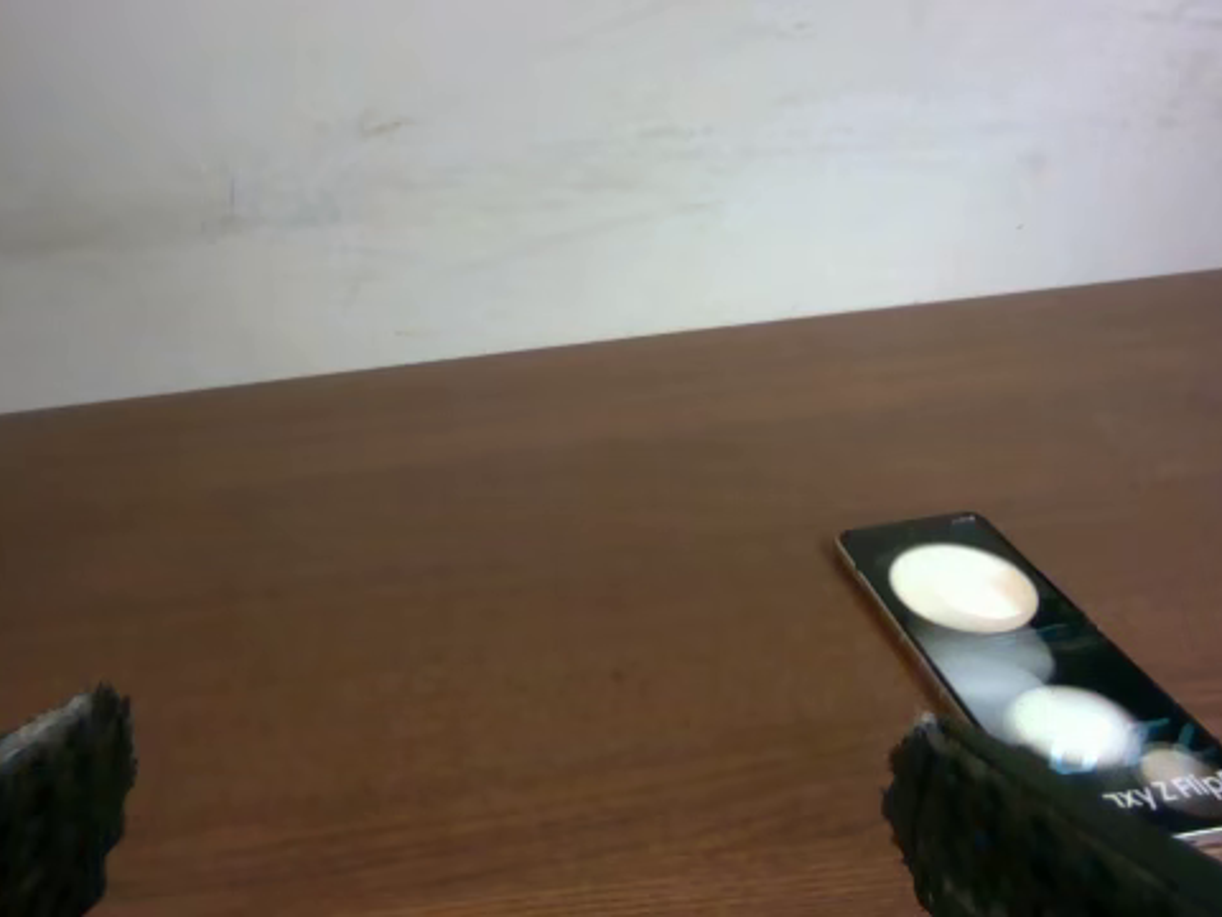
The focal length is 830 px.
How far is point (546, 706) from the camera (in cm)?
32.1
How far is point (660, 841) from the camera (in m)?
0.267
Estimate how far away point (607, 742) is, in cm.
30.3
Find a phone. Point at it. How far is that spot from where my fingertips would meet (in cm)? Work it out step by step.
Where the fingertips would meet: at (520, 753), depth ≈ 9.5 cm
Phone: at (1032, 673), depth ≈ 30.2 cm
Forward = object depth - fingertip depth = 30.2 - 9.5 = 20.7 cm
Right of the fingertips ≈ 18.6 cm
Down from the fingertips ≈ 4.5 cm
Straight-line distance = √(forward² + right² + down²) = √(20.7² + 18.6² + 4.5²) = 28.2 cm
